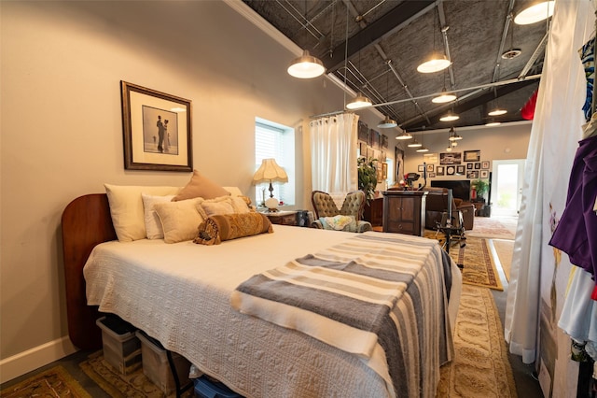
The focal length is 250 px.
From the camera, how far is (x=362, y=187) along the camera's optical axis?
5.29m

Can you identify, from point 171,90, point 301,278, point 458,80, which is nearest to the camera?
point 301,278

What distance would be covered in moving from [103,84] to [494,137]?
1108 cm

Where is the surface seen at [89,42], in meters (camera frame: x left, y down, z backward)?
(1.56, -1.16, -1.85)

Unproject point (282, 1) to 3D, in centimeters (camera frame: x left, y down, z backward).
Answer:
(20, -246, -311)

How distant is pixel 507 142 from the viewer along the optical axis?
342 inches

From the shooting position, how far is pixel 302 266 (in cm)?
121

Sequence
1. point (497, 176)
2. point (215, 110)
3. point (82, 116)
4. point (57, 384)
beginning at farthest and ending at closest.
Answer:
1. point (497, 176)
2. point (215, 110)
3. point (82, 116)
4. point (57, 384)

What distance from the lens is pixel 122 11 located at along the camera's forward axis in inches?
80.0

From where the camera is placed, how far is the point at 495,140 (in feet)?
29.2

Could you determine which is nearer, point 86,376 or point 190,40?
point 86,376

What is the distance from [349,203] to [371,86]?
3.25 metres

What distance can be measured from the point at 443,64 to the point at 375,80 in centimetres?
269

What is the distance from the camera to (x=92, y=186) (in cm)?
190

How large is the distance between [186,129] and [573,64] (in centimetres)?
276

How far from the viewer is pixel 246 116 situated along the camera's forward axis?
3.21m

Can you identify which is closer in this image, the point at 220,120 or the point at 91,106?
the point at 91,106

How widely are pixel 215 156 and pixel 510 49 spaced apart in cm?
562

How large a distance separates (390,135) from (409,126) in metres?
1.66

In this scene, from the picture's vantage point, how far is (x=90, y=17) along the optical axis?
6.08 feet

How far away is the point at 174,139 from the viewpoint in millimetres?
2422

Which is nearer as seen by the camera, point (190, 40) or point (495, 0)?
point (190, 40)

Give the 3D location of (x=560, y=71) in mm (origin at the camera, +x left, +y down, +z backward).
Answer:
(-1346, -655, -1280)
